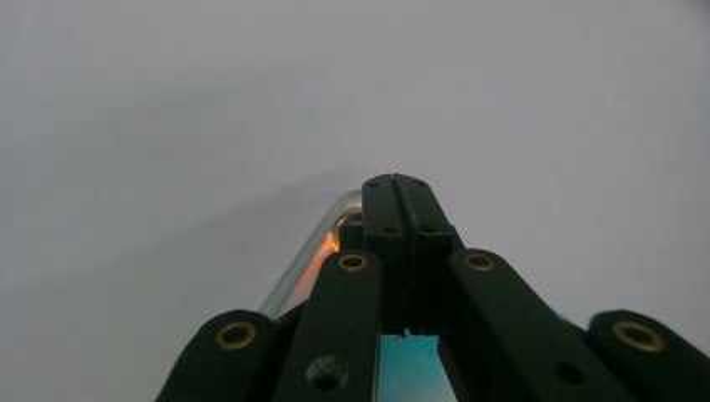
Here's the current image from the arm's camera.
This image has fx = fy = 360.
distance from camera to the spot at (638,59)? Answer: 23 cm
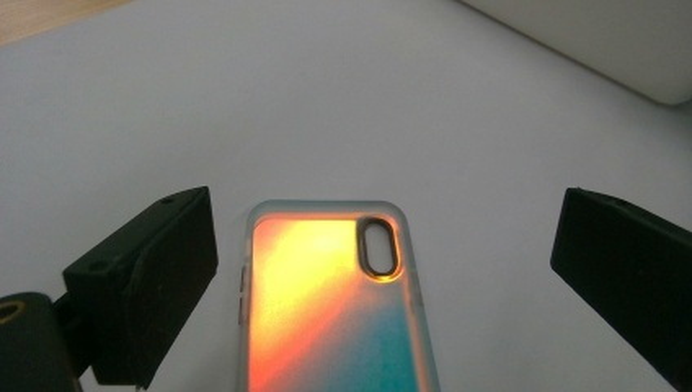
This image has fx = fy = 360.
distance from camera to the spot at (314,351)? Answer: 14 cm
